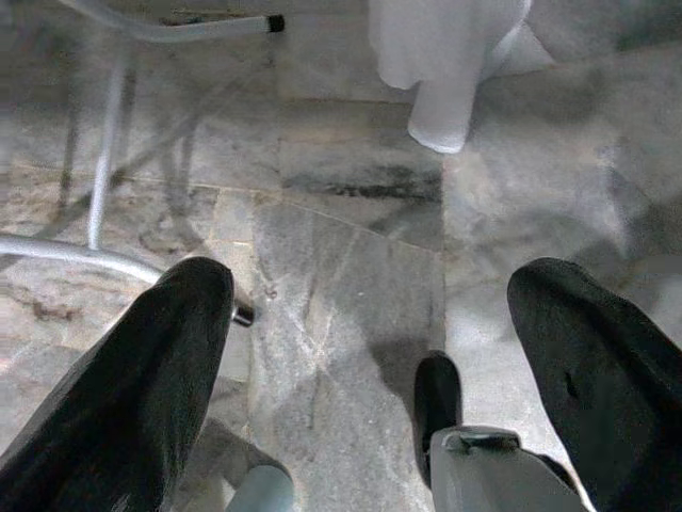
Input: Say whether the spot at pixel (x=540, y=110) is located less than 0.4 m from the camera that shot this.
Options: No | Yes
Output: No
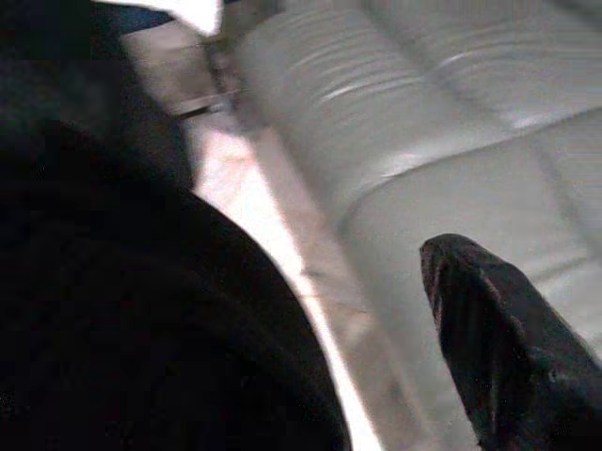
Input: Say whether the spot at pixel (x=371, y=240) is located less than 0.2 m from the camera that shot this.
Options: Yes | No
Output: No
